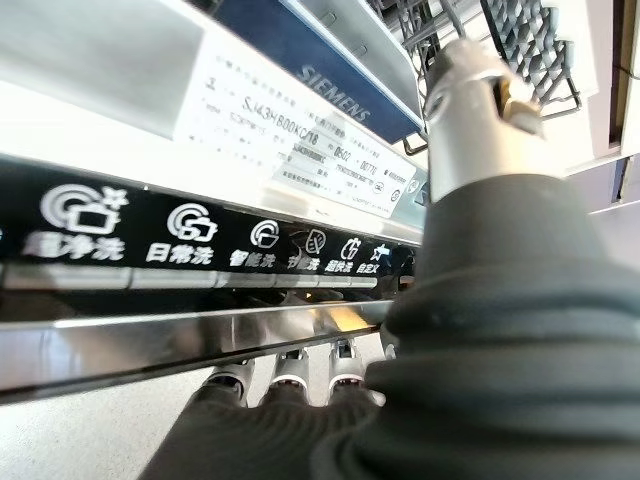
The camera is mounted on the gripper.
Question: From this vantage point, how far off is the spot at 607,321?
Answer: 4.2 centimeters

